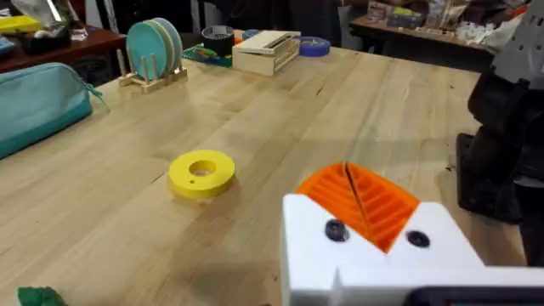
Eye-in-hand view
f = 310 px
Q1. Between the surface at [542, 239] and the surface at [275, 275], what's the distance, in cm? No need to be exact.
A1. 31cm

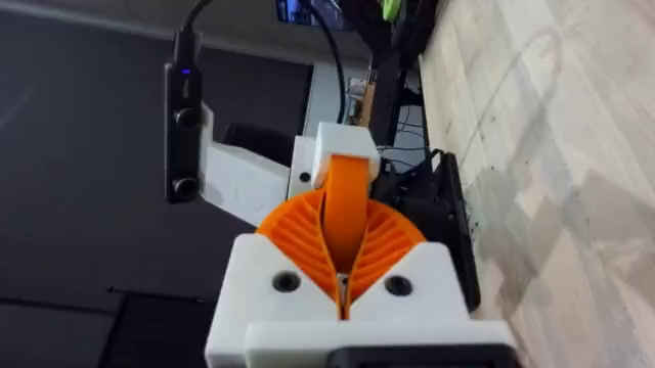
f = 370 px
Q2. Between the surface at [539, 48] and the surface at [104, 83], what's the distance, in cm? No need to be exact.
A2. 316cm

